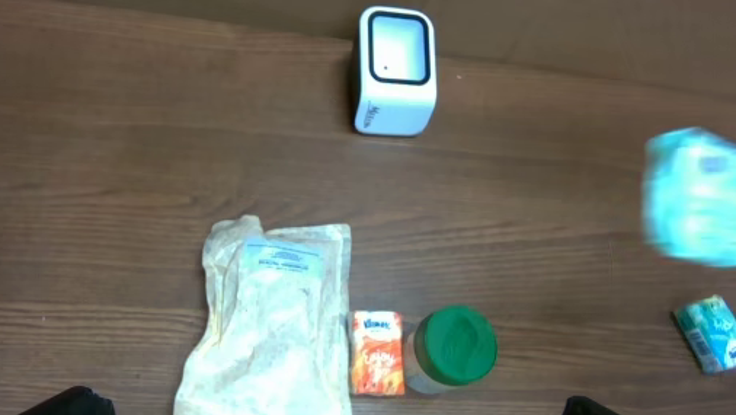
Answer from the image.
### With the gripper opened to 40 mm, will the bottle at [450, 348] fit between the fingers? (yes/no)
no

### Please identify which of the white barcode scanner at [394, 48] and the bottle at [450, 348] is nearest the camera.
Comparing how far the white barcode scanner at [394, 48] and the bottle at [450, 348] are from the camera, the nearer is the bottle.

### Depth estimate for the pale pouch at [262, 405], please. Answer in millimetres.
The z-distance from the camera to the pale pouch at [262, 405] is 403 mm.

